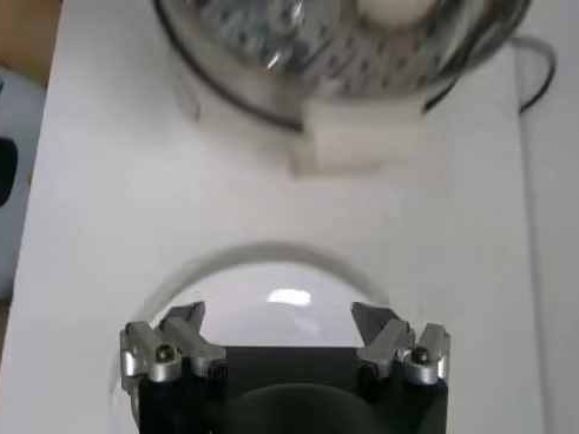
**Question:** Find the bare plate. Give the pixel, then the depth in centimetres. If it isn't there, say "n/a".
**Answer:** (x=275, y=295), 41.6 cm

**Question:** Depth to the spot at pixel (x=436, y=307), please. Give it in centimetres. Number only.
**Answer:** 45.9

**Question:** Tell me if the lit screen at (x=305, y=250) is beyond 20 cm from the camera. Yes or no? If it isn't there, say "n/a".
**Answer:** n/a

